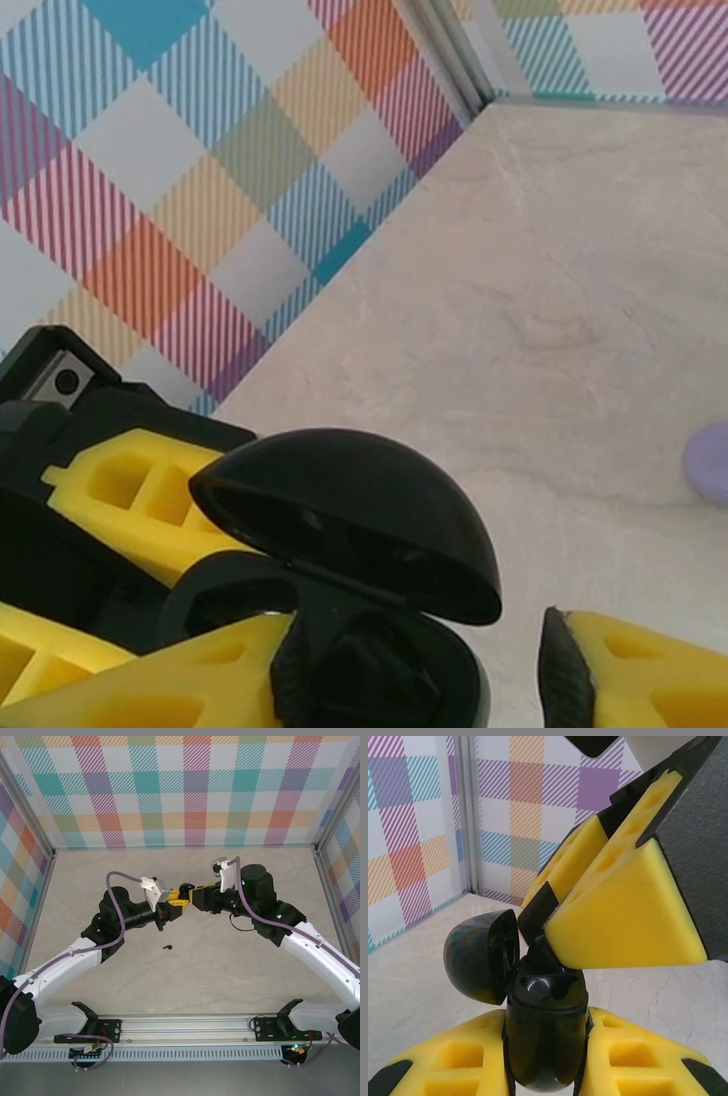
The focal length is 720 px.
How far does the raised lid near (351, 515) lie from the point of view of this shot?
9.2 centimeters
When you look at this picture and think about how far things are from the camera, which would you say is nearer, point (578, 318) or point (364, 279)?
Point (578, 318)
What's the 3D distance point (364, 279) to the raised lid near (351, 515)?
64.1 centimeters
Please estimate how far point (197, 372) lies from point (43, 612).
63.7 centimeters
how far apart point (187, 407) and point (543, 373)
40.8 centimeters
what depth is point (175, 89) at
67.4 centimeters
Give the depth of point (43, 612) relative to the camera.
14.6 centimeters
